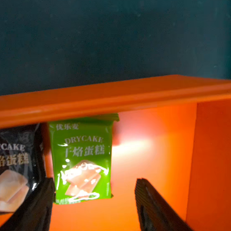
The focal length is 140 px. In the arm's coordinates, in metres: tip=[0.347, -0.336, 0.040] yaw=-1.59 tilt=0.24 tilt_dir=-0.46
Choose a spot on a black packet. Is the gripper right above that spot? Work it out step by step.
Black packet: at (8, 170)
Spot straight below the gripper: (94, 177)
Error right in the picture ≈ -0.059 m
Error up in the picture ≈ 0.011 m
Picture right, in the arm's axes = (cos(yaw), sin(yaw)) = (cos(-1.59), sin(-1.59)) = (-0.019, -1.000)
Picture up, in the arm's axes = (-sin(yaw), cos(yaw)) = (1.000, -0.019)
Move = error right × picture right + error up × picture up = -0.059 × (-0.019, -1.000) + 0.011 × (1.000, -0.019) = (0.012, 0.059) m
Target = tip + move = (0.347, -0.336) + (0.012, 0.059) = (0.359, -0.277) m
Length of the move = √(0.012² + 0.059²) = 0.060 m
Lined up (within 0.02 m)? 0.060 ≥ 0.02, so no
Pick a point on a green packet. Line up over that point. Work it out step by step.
Green packet: at (82, 160)
Spot straight below the gripper: (94, 177)
Error right in the picture ≈ -0.008 m
Error up in the picture ≈ 0.015 m
Picture right, in the arm's axes = (cos(yaw), sin(yaw)) = (cos(-1.59), sin(-1.59)) = (-0.019, -1.000)
Picture up, in the arm's axes = (-sin(yaw), cos(yaw)) = (1.000, -0.019)
Move = error right × picture right + error up × picture up = -0.008 × (-0.019, -1.000) + 0.015 × (1.000, -0.019) = (0.015, 0.008) m
Target = tip + move = (0.347, -0.336) + (0.015, 0.008) = (0.362, -0.328) m
Length of the move = √(0.015² + 0.008²) = 0.017 m
Lined up before the move (within 0.02 m)? 0.017 < 0.02, so yes
